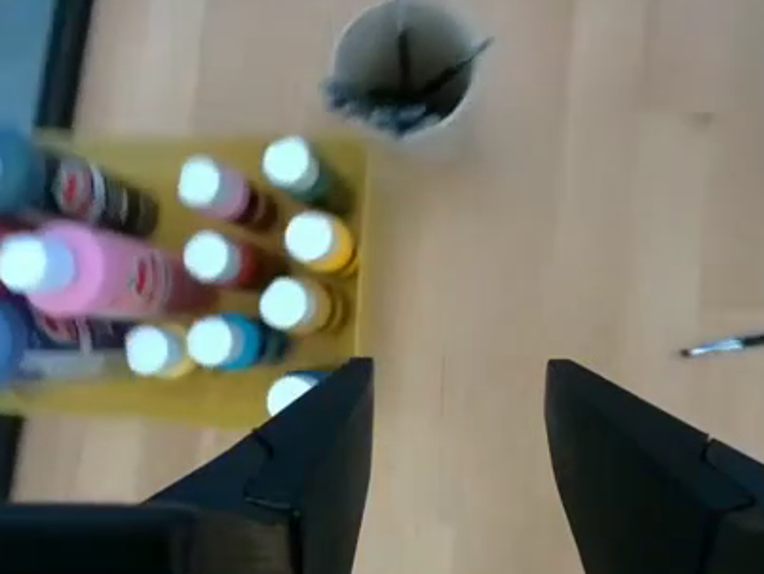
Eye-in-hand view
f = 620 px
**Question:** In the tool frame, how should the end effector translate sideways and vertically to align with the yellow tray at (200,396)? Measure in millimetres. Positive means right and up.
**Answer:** [-157, -177]

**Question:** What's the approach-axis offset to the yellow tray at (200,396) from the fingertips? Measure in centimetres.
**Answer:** 29.2

